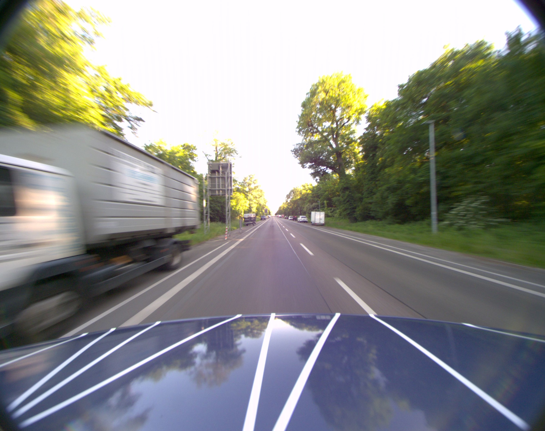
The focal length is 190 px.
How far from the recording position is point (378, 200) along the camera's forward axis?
22.6 m

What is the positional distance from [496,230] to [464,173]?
406cm

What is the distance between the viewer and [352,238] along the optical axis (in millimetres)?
14175

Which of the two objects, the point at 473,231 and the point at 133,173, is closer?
the point at 133,173

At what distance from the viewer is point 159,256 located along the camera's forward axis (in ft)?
17.3

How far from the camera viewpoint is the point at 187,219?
6941 mm

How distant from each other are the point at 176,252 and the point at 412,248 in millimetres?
11127

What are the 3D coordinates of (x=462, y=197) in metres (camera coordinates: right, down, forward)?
(14.80, -1.60, 15.02)

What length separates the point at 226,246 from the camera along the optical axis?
1091 cm

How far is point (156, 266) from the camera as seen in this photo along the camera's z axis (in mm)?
5322

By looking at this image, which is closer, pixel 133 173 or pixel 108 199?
pixel 108 199

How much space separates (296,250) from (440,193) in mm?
13908

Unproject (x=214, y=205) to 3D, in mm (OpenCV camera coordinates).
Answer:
(-9931, -2049, 32076)

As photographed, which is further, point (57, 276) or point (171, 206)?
point (171, 206)

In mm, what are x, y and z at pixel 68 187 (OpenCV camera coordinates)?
(-3500, -516, 3265)

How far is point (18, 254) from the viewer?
89.4 inches

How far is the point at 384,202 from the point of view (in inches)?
908

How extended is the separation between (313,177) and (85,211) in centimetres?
3318

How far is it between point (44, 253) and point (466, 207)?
19.7m

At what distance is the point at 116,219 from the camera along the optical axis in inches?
147

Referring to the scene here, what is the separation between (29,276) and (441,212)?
2136cm

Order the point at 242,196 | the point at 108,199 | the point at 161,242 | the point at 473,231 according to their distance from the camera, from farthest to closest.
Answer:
the point at 242,196 > the point at 473,231 > the point at 161,242 > the point at 108,199

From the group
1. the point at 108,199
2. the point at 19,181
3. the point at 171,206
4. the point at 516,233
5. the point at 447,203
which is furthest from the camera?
the point at 447,203
